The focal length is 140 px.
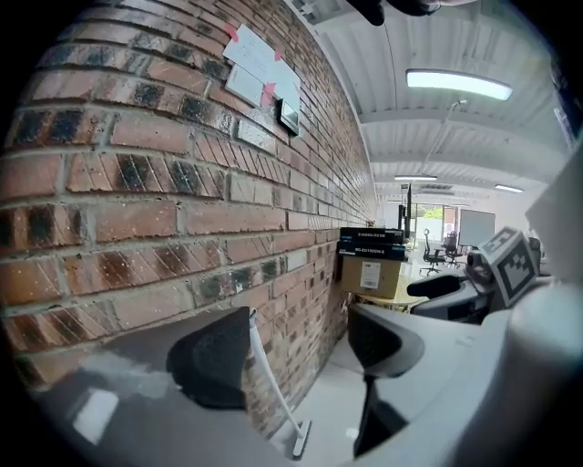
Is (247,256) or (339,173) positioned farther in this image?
(339,173)

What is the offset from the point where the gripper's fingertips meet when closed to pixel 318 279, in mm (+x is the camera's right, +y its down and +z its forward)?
(93, 131, 480)

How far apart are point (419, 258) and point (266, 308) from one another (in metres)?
4.582

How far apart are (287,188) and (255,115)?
19.4cm

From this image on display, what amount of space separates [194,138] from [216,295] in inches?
10.39

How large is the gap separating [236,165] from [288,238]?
225 mm

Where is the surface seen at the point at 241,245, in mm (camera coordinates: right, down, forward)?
(-104, 16, 258)

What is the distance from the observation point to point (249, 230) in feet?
0.882

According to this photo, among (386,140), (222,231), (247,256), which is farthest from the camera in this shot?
(386,140)

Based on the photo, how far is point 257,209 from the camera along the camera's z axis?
11.11 inches

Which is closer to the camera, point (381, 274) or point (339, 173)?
point (381, 274)

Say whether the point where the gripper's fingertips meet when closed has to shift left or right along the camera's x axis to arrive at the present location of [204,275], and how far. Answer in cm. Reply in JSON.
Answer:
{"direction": "left", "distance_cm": 15.7}

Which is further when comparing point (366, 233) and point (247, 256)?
point (366, 233)

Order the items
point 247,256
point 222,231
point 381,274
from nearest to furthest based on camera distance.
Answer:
1. point 222,231
2. point 247,256
3. point 381,274

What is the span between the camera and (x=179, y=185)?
0.155m

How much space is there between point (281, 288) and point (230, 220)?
0.234 meters

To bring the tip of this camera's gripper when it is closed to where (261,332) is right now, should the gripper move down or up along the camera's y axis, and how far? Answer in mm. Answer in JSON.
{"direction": "down", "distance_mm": 194}

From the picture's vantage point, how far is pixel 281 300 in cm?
37.3

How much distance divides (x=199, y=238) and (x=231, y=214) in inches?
2.76

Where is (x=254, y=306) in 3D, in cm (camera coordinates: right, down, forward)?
(-9.5, 16.0, 29.3)

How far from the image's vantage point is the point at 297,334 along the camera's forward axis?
0.472 metres

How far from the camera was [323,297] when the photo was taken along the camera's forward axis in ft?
2.196

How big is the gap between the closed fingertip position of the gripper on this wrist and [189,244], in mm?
184

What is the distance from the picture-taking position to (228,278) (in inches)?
9.26

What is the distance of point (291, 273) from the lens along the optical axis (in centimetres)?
41.0

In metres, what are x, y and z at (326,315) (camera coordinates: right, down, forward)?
(0.182, 0.456, 0.742)

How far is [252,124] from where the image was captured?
0.788ft
